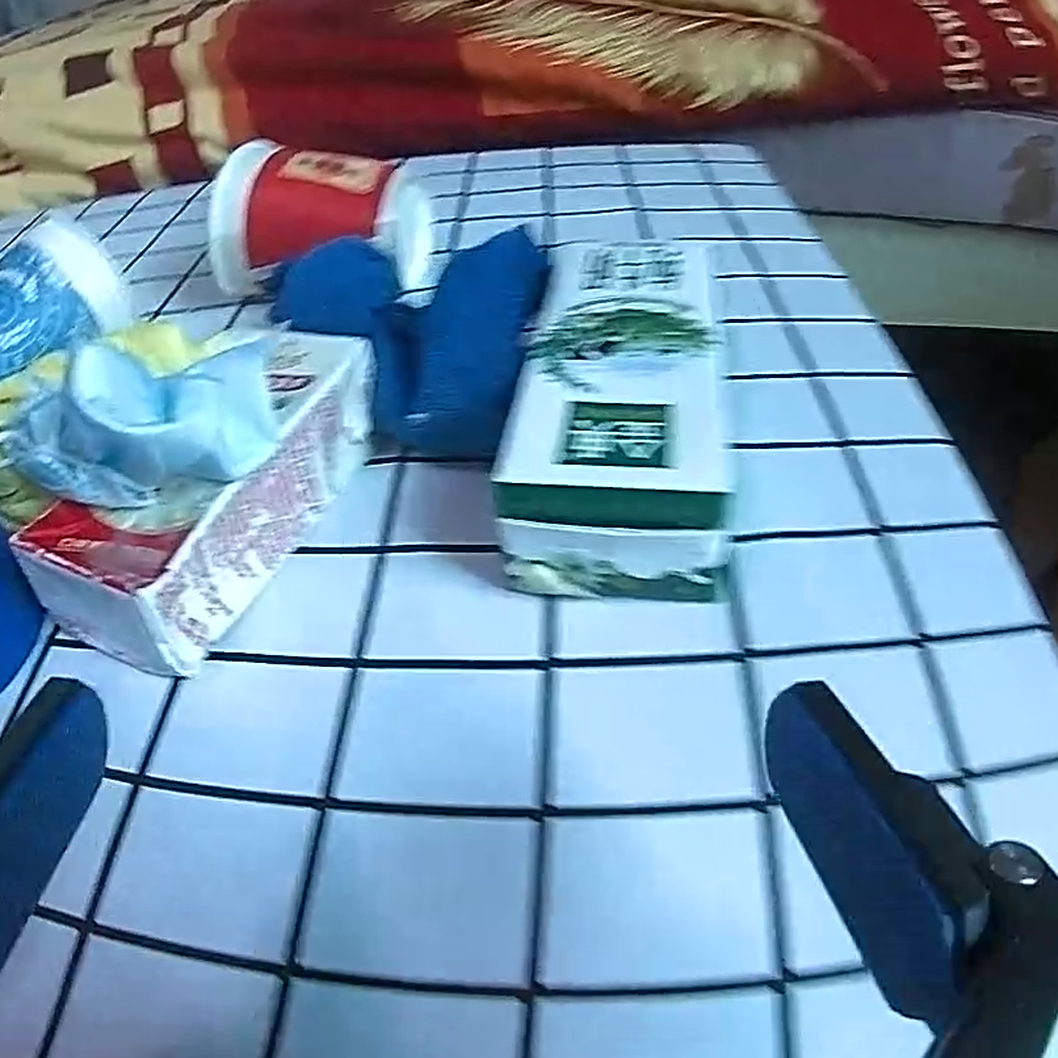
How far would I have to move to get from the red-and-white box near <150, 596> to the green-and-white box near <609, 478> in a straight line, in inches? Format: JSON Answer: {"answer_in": 4.2}
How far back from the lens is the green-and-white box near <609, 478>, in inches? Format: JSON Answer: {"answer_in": 6.9}
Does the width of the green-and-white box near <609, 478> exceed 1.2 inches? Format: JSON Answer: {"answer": true}
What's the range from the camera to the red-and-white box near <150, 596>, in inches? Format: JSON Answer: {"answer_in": 6.8}
